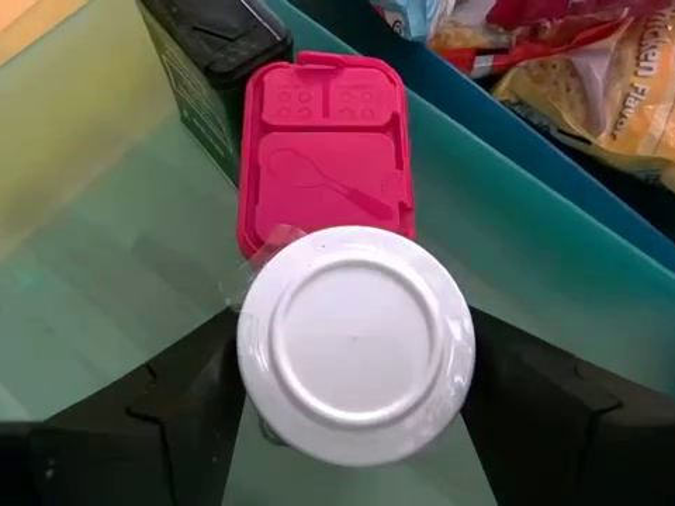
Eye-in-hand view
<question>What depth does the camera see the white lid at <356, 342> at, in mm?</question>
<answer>78 millimeters from the camera.</answer>
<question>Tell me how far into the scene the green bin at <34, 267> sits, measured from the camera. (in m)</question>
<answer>It's about 0.197 meters away.</answer>
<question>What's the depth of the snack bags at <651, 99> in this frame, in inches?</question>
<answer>Approximately 7.1 inches.</answer>
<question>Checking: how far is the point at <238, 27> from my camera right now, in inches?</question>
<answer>5.5 inches, roughly.</answer>
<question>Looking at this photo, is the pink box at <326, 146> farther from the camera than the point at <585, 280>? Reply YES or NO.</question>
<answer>NO</answer>
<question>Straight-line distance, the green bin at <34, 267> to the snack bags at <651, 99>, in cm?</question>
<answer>Straight line: 26.4 centimeters.</answer>
